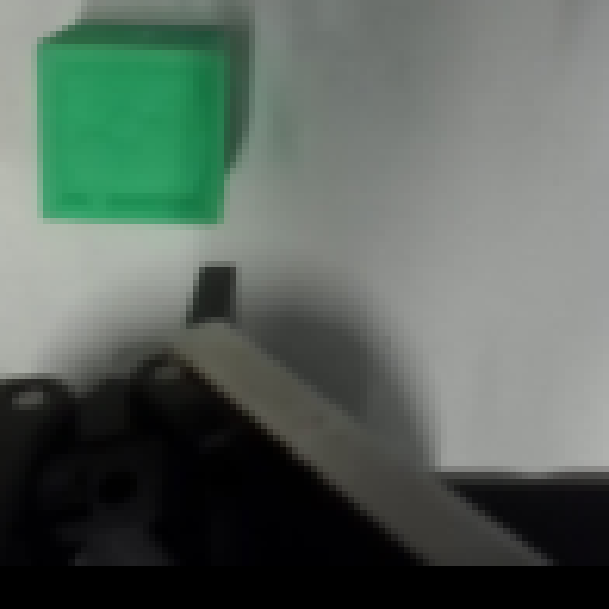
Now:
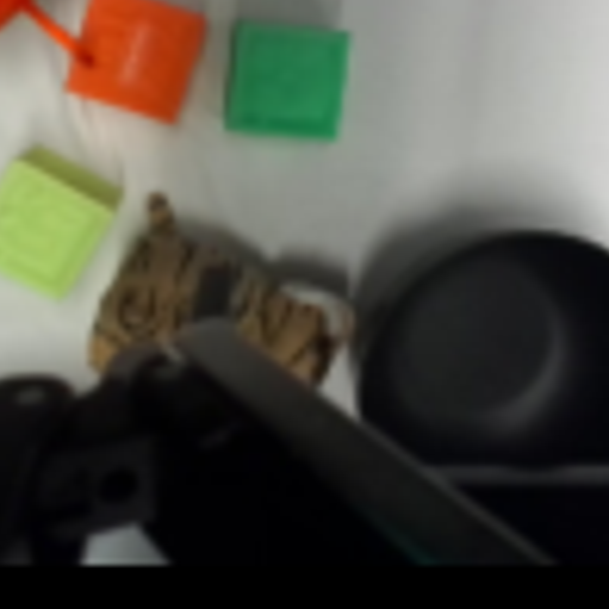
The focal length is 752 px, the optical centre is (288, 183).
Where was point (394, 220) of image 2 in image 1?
[86, 330]
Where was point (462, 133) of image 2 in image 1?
hidden
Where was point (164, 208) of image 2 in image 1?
out of view
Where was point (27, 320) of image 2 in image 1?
out of view
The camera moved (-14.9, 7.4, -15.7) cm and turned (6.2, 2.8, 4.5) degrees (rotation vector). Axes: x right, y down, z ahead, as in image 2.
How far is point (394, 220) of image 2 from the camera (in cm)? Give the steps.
Match in image 1: (86, 330)
Lens distortion: small
With the camera's turn undone = (86, 330) rotated by (-6.2, -2.8, -4.5) degrees = (56, 437)
Disparity in x = 56 − 394 = -338 px
Pixels from centre = 56 − 288 = -232 px
Depth = (focal length × move right − pixels from centre × move ahead) ÷ disparity = (752 × (-14.9) − (-232) × (-15.7)) ÷ (-338) = (-11204.8 − 3642.4) ÷ (-338) = -14847.2 ÷ (-338) = 43.9 cm
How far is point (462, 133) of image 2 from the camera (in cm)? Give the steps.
Match in image 1: hidden, so can't triangulate
Depth ≈ 43.3 cm
